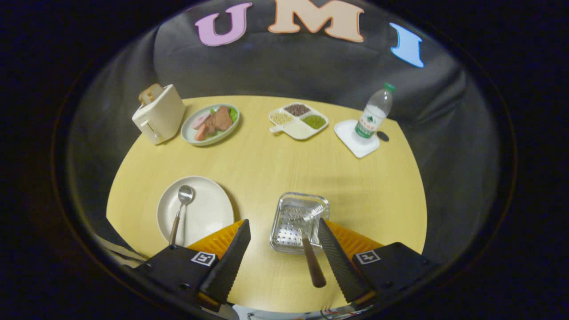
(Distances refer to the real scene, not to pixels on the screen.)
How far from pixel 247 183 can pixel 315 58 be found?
0.556m

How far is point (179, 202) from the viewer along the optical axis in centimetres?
27.5

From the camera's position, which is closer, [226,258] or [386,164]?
[226,258]

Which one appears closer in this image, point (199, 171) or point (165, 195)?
point (165, 195)

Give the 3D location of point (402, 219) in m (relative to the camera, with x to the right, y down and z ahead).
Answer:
(0.304, 0.162, 0.268)

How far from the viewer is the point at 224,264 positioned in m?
0.065

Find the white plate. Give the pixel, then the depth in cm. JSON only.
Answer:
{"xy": [210, 213], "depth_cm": 27.2}

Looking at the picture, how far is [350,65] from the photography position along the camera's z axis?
38.5 centimetres

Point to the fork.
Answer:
(307, 251)

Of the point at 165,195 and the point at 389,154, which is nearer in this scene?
the point at 165,195

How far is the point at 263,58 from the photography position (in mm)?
423

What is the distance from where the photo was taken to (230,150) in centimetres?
38.3

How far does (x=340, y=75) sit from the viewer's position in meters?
0.443

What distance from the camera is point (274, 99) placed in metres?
0.544

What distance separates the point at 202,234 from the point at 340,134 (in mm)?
479

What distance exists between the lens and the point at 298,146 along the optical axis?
1.295ft

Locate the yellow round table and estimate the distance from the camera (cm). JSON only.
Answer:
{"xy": [262, 165], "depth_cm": 35.9}

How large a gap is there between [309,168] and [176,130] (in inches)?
19.26

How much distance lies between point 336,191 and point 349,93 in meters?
0.478

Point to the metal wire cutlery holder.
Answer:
(301, 198)

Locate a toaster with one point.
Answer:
(158, 113)

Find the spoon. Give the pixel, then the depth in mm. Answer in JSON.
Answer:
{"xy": [179, 210], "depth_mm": 260}

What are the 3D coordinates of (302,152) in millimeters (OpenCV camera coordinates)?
(39, -40, 383)
